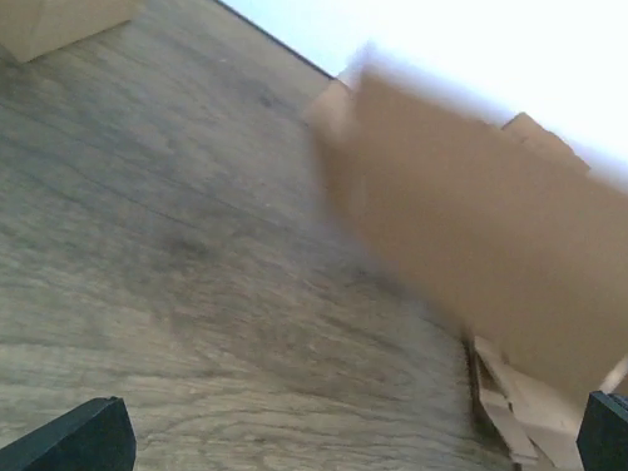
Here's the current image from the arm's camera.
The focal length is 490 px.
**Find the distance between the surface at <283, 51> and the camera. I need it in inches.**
21.3 inches

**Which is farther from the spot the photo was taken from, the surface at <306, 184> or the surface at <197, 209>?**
the surface at <306, 184>

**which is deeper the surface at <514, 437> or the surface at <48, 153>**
the surface at <514, 437>

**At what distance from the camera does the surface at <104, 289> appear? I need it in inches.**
12.3 inches

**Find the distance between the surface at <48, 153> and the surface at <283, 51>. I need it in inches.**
11.5 inches

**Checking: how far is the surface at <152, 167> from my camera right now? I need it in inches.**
14.7 inches

